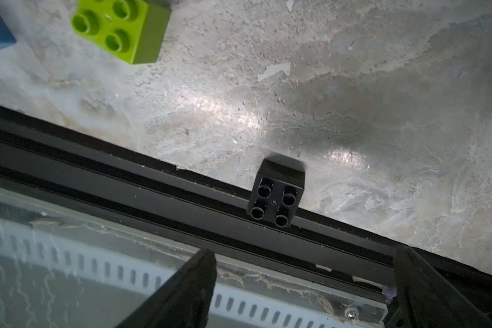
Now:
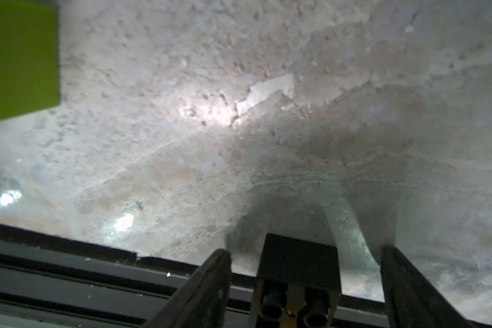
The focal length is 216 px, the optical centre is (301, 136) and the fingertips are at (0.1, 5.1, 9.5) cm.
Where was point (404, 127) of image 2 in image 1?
[347, 99]
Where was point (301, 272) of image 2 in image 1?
[282, 177]
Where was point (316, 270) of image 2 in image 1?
[291, 179]
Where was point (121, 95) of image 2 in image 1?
[193, 61]
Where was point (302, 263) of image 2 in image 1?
[282, 174]
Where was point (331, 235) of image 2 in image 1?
[302, 164]
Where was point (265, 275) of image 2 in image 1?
[260, 175]
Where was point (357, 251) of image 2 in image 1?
[317, 177]
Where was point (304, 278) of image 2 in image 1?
[284, 180]
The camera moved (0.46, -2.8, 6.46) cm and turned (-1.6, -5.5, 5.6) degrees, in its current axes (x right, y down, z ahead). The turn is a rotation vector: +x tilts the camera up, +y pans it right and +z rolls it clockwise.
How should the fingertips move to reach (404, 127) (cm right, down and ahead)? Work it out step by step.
In image 1: (347, 99)
Lens distortion: small, but non-square pixels can throw off triangulation
Depth by eye ≈ 8.0 cm
Right of the camera = (x − centre x) × depth ÷ focal length = (404 − 301) × 8.0 ÷ 216 = 3.8 cm
Down from the camera = (y − centre y) × depth ÷ focal length = (127 − 136) × 8.0 ÷ 216 = -0.3 cm
Offset = (right, down, depth) − fingertips = (3.8, -0.3, 8.0) − (0.1, 5.1, 9.5) = (3.7, -5.4, -1.5) cm
Would the fingertips close on that exact spot? no
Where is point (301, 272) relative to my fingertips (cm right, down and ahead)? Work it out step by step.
In image 1: (282, 177)
Lens distortion: small
With the camera's turn undone = (282, 177) rotated by (1.6, 5.5, -5.6) degrees = (307, 171)
Shift in y = 171 − 272 = -101 px
Pixels from centre = 171 − 136 = 35 px
Depth = (focal length × move down − pixels from centre × move ahead) ÷ shift = (216 × (-2.8) − 35 × 6.46) ÷ (-101) = (-604.8 − 226.1) ÷ (-101) = -830.9 ÷ (-101) = 8.2 cm
Right of the camera ≈ 0.0 cm
Down from the camera ≈ 4.8 cm
Offset = (right, down, depth) − fingertips = (0.0, 4.8, 8.2) − (0.1, 5.1, 9.5) = (-0.1, -0.3, -1.3) cm
Would the fingertips close on that exact spot? yes
